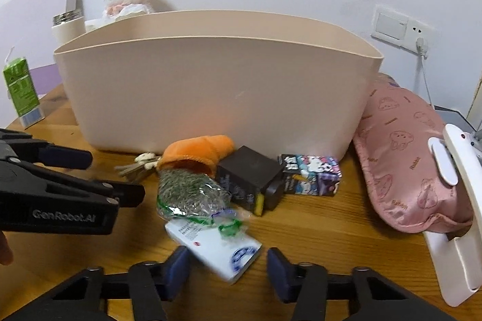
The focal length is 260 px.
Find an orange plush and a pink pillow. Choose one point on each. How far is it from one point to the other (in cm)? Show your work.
Orange plush: pixel (199, 154), depth ≈ 18.2 cm
Pink pillow: pixel (410, 196), depth ≈ 15.7 cm
Gap in the image plane ≈ 15.9 cm
Depth gap = 18.2 - 15.7 = 2.5 cm
Total distance = √(gap in the image plane² + depth gap²) = √(15.9² + 2.5²) = 16.1 cm
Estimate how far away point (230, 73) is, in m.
0.16
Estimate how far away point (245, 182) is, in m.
0.18
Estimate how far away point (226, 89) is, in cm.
17.3
